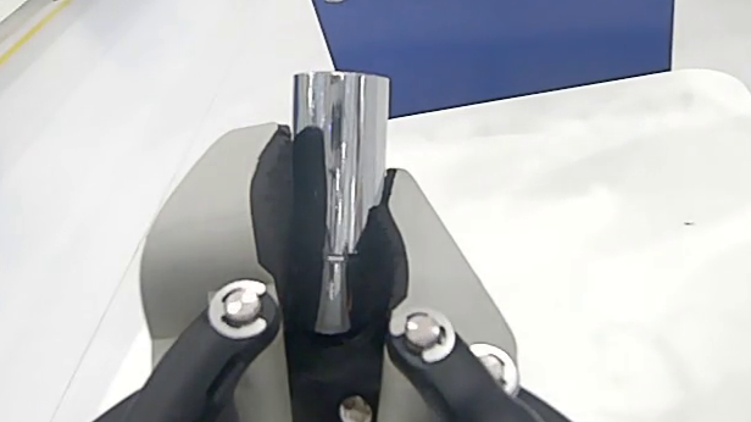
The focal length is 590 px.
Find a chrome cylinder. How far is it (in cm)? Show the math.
Position in the image: (343, 110)
Edge pixels: (340, 72), (340, 332)
Size in pixels = 332 − 72 = 260 px
Physical size ≈ 5.1 cm
Depth = focal length × physical size ÷ size in pixels = 590 × 5.1 ÷ 260 = 11.6 cm
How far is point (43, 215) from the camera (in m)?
1.987
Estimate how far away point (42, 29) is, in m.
3.719
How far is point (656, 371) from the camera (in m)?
0.384
